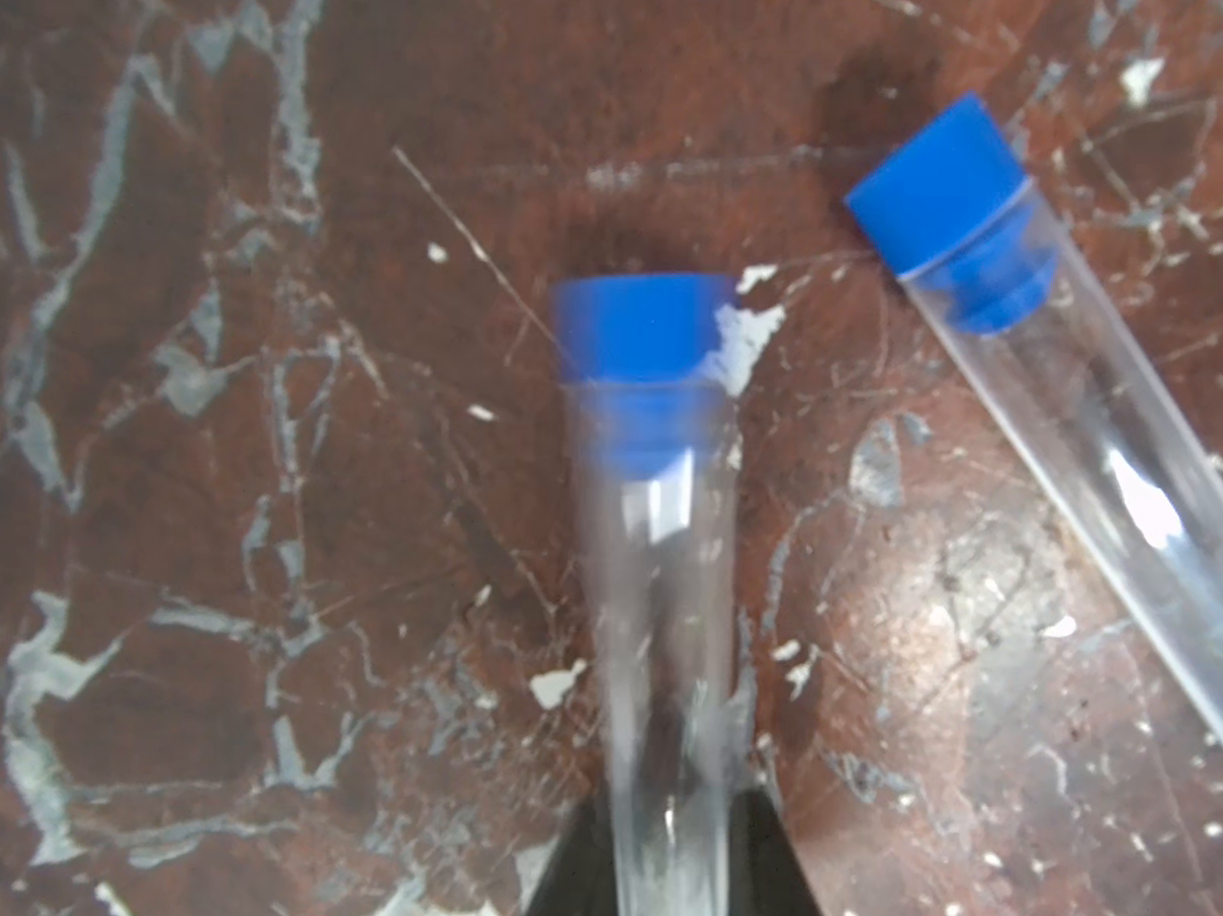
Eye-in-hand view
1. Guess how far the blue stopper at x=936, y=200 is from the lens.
About 6.7 cm from the camera.
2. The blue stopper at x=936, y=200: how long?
Somewhere around 2.0 cm.
